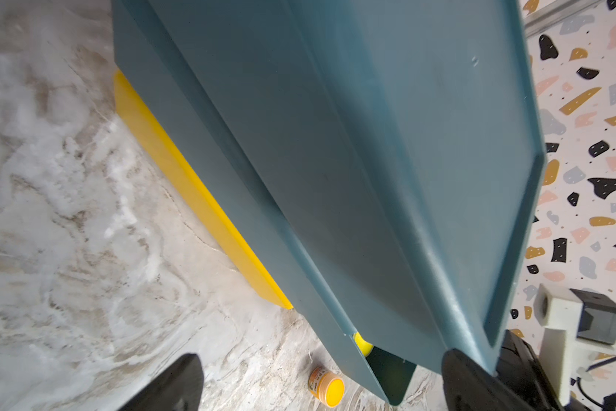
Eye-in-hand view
Test item: indicate whether the yellow slab at (134, 115) is located left or right of the gripper.
=> left
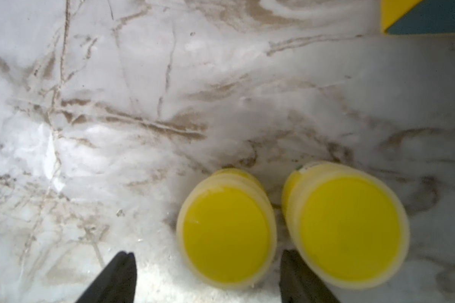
Test item: indicate whether the yellow can at (346, 218) is located left or right of the gripper.
=> right
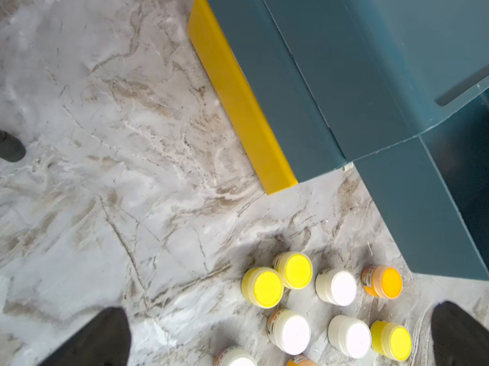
Test item: indicate whether the yellow strip at (205, 32) is located left or right of the gripper.
=> left
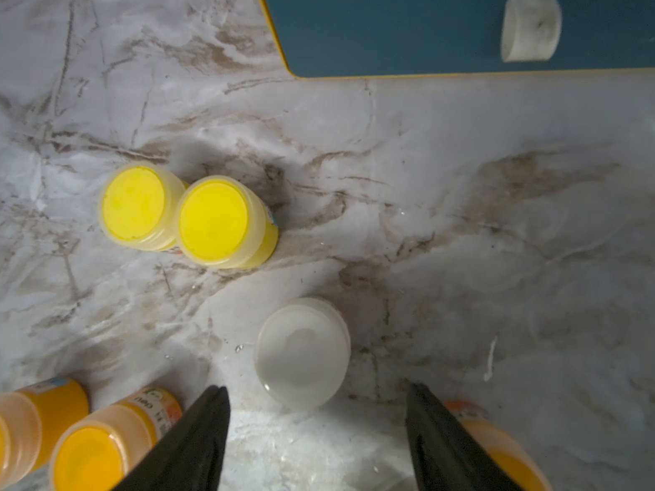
Test item: indicate whether the yellow can at (227, 232) is located left or right of the gripper.
=> left
